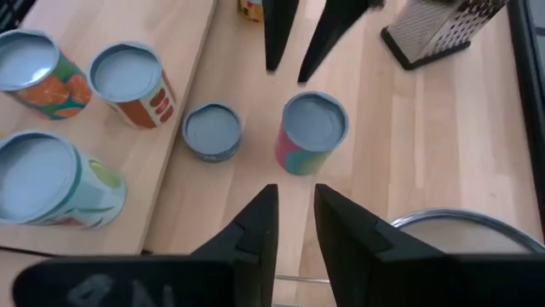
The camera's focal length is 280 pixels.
Locate the box grater relative to the gripper fingertips. Express the answer as x, y, z in mm on the camera axes x right, y up, z forward.
(197, 177, 234)

